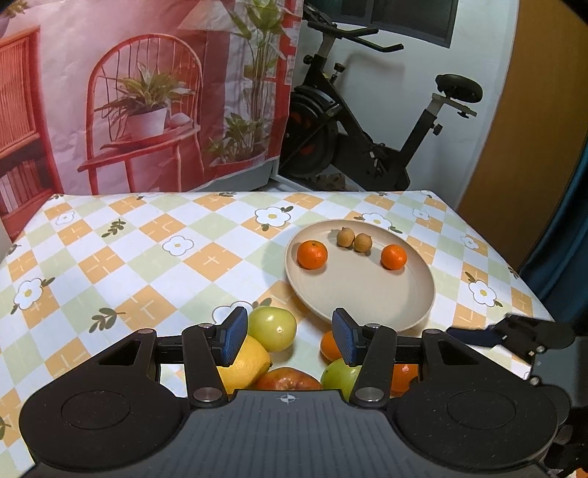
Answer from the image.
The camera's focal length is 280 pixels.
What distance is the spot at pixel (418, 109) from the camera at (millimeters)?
Somewhere near 1139 mm.
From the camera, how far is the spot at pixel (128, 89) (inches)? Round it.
The camera is 23 in from the spot at pixel (128, 89).
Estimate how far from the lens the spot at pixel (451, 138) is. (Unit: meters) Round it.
About 1.12 m.
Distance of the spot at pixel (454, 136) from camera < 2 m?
Yes.
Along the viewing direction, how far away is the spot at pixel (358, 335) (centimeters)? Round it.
It's roughly 11 cm from the lens.
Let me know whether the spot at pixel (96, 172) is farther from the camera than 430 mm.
Yes.
